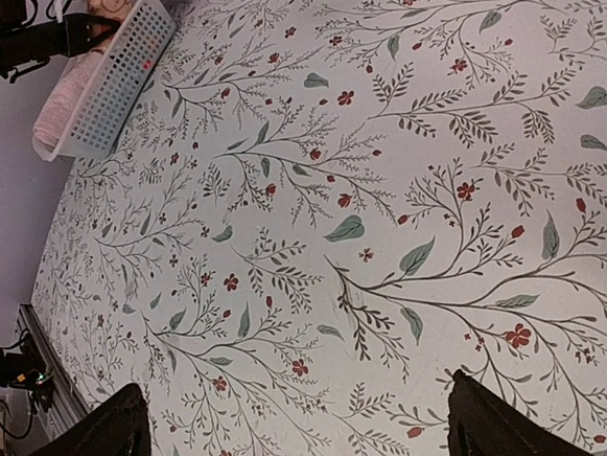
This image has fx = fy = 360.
Depth-wise, which is further back, the spot at (x=366, y=166) or the spot at (x=22, y=359)?
=> spot at (x=22, y=359)
Depth-wise, which is further back, the spot at (x=304, y=117) or the spot at (x=187, y=161)?
=> spot at (x=187, y=161)
Depth-wise, which is further back, the spot at (x=283, y=441) or the spot at (x=256, y=142)?
=> spot at (x=256, y=142)
What's the range from the camera to the spot at (x=436, y=143)? I need it in mm. Just the number.
=> 256
